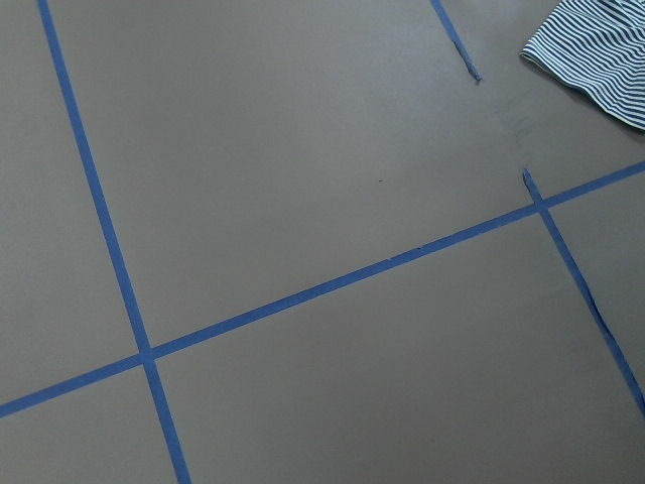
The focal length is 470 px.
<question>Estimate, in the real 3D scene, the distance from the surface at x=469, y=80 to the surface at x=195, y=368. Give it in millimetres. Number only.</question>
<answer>404</answer>
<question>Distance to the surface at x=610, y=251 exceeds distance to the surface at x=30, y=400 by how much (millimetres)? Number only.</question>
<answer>75</answer>
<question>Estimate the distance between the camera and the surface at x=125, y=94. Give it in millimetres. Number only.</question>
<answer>470</answer>
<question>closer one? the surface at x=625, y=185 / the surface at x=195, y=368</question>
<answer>surface at x=195, y=368</answer>
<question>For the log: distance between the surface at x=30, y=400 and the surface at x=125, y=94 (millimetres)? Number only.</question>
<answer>297</answer>
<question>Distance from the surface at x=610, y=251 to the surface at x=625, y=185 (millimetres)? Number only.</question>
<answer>77</answer>
